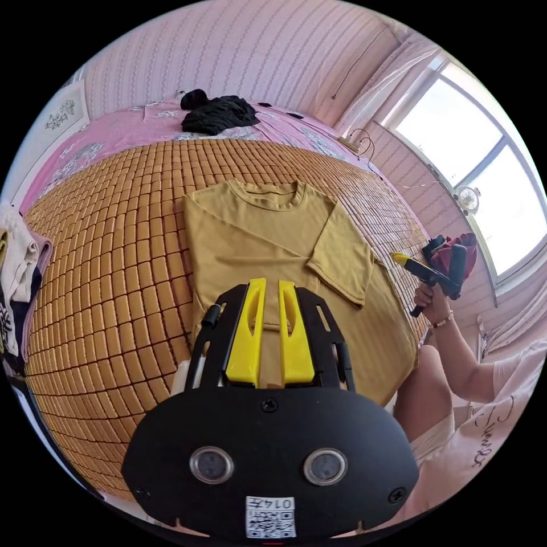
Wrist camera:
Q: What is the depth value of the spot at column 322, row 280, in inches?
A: 10.2 inches
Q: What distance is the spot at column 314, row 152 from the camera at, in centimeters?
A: 52.1 centimeters
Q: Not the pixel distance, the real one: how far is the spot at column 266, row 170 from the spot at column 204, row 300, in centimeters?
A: 34.5 centimeters
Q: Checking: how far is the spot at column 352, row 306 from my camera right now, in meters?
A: 0.263 meters
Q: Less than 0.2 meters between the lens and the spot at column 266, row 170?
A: nope
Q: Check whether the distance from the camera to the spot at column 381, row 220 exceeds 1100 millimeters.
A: nope
